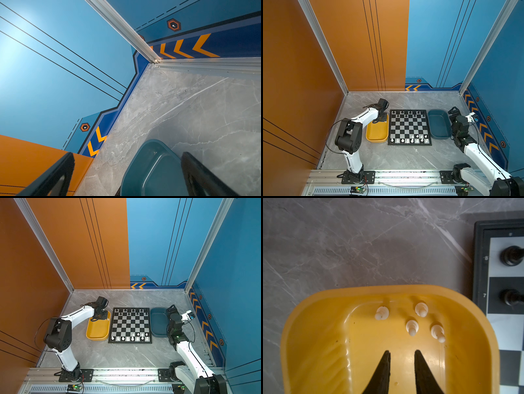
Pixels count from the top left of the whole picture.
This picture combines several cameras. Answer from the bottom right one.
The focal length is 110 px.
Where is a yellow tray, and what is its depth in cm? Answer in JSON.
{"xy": [317, 333], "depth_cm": 11.1}
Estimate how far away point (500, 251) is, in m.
0.108
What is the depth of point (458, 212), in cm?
12.8
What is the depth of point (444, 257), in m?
0.133
